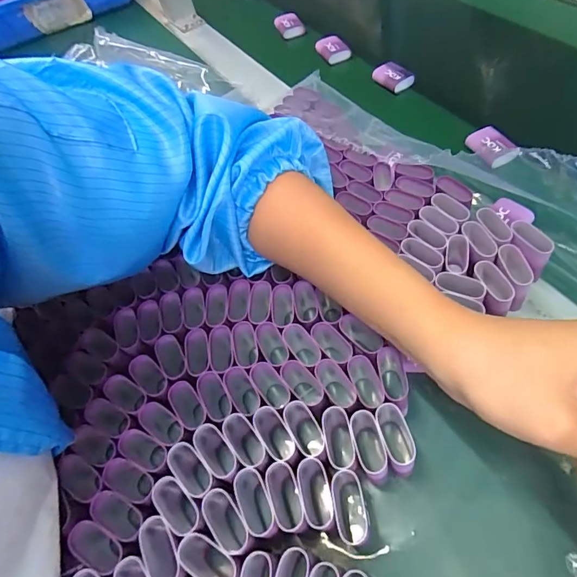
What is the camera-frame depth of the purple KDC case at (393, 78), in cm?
52.6
